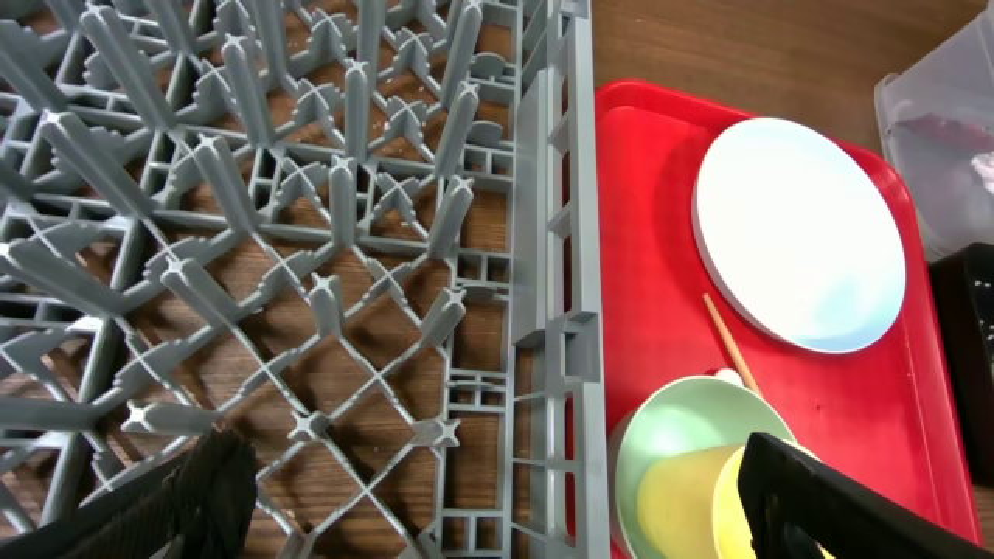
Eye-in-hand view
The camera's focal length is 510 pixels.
Drag the red tray at 864,402 horizontally toward the nearest side edge of the frame. Which of its sides is at the back, left or right?
(A) right
(B) left
B
Of the two sideways gaps around the pale plate at 795,230, is the gap to the left border the larger one?
(A) no
(B) yes
B
If air were blown at the red tray at 864,402 from the outside inward toward the photo's middle, which way would the red tray at 864,402 be pushed, left or right?
(A) left
(B) right
A
